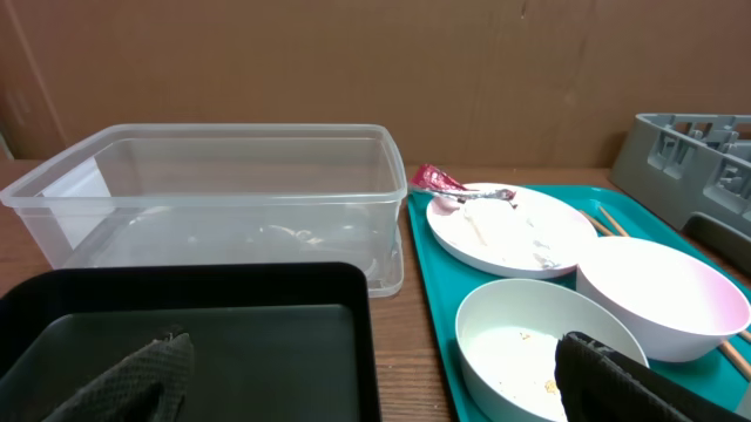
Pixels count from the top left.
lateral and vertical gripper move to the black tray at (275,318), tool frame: 3.3 inches left; 5.8 inches down
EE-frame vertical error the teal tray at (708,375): 6.4 inches down
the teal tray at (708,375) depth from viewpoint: 11.2 inches
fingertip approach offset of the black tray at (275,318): 7.0 inches
